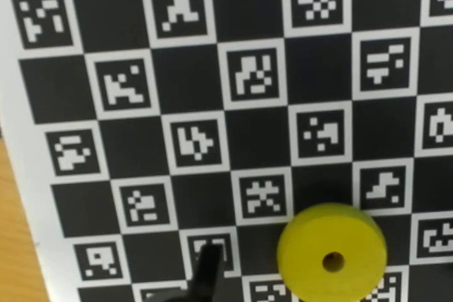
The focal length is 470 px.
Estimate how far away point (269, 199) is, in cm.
15.7
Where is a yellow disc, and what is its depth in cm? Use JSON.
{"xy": [330, 242], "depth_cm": 15.3}
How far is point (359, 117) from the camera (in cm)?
14.8
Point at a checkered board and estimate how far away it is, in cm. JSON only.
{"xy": [231, 92], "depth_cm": 14.5}
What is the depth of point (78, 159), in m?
0.152
